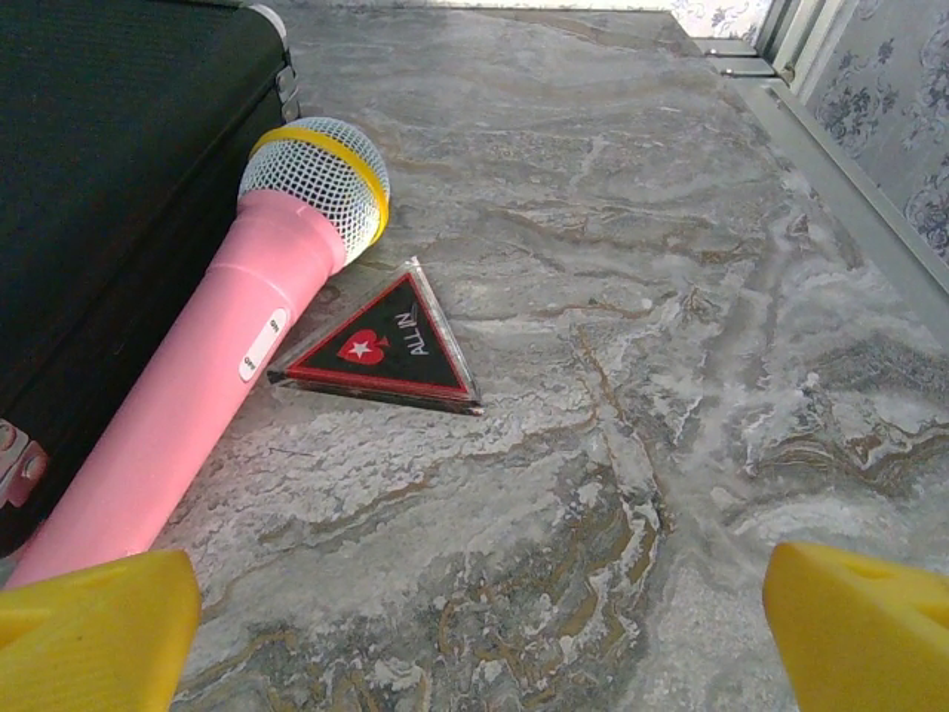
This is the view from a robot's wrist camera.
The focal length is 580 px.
**Question:** I need the distance between the fingertips and the pink microphone at x=209, y=373. Measure in cm.
**Answer:** 10.4 cm.

**Question:** From the tips of the fingers, how far forward along the approach axis is the black triangular card holder at x=378, y=349? Measure in cm.
**Answer:** 10.6 cm.

**Question:** pointing line of jaws within 1 cm of the black triangular card holder at x=378, y=349
Return a boolean.
**Answer:** False

